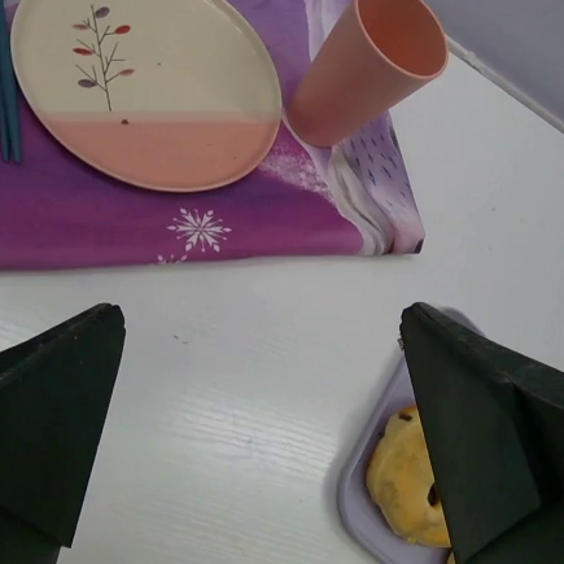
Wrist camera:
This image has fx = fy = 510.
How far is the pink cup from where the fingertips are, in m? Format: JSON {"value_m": 0.267}
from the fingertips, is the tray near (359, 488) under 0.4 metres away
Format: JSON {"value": true}
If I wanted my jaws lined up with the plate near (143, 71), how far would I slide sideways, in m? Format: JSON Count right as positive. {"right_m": -0.100}
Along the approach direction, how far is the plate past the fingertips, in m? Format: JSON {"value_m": 0.276}
